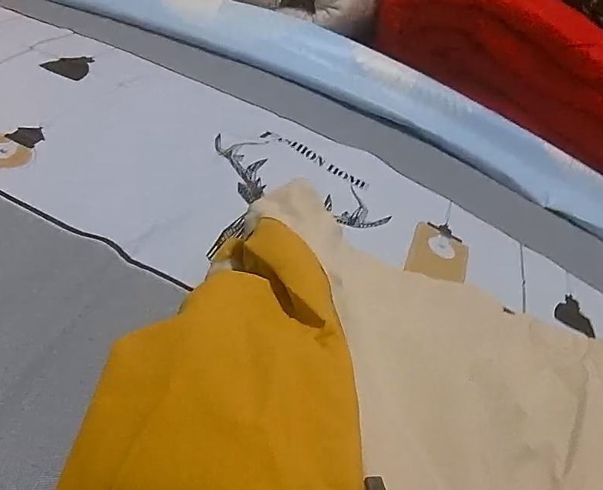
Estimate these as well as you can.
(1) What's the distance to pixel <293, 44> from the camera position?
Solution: 78.1 cm
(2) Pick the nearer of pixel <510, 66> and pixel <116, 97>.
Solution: Pixel <116, 97>
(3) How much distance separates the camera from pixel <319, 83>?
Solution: 76.4 cm
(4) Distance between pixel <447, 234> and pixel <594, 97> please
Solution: 42.7 cm
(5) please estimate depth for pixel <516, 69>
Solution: 81.8 cm
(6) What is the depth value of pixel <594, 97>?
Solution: 78.9 cm
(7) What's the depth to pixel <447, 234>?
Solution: 58.8 cm
